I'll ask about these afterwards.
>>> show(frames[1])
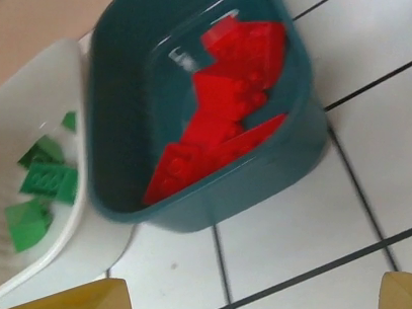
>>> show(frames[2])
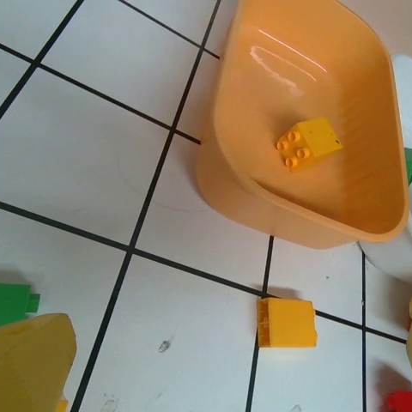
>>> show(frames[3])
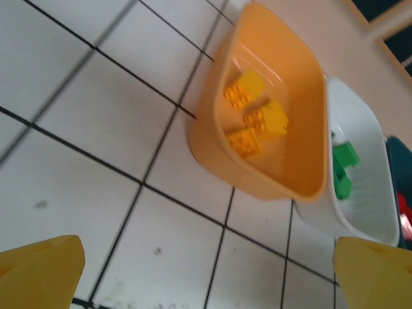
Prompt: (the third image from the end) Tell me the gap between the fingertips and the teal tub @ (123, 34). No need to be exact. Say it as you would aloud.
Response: thirty-four centimetres

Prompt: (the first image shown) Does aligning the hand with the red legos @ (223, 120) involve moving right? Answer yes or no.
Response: no

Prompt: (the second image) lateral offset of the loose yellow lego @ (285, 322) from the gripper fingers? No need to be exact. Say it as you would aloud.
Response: right by three centimetres

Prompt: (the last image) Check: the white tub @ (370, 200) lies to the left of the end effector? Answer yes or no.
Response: no

